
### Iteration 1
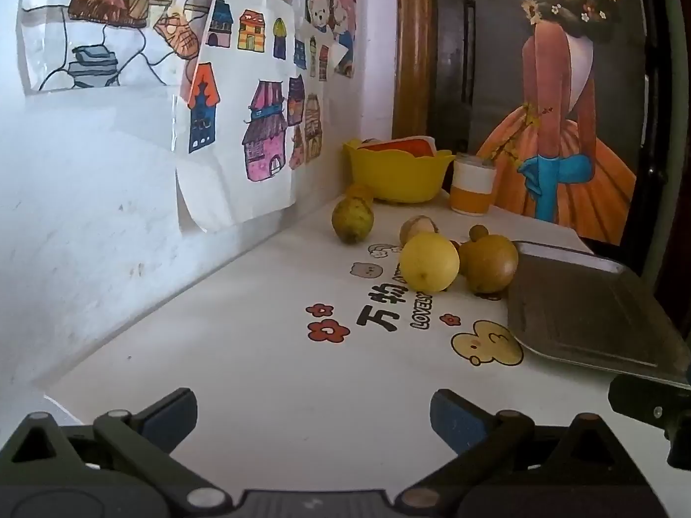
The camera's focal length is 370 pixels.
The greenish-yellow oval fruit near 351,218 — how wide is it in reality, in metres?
0.052

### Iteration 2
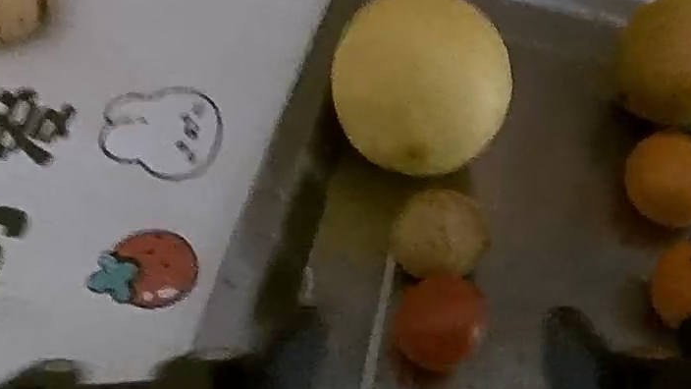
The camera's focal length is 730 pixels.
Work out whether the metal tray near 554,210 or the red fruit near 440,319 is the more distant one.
metal tray
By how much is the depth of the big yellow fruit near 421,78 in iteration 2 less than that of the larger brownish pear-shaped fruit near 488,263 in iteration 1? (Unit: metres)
0.108
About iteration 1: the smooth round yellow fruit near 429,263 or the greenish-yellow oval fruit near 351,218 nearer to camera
smooth round yellow fruit
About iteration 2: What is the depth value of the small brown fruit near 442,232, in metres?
0.198
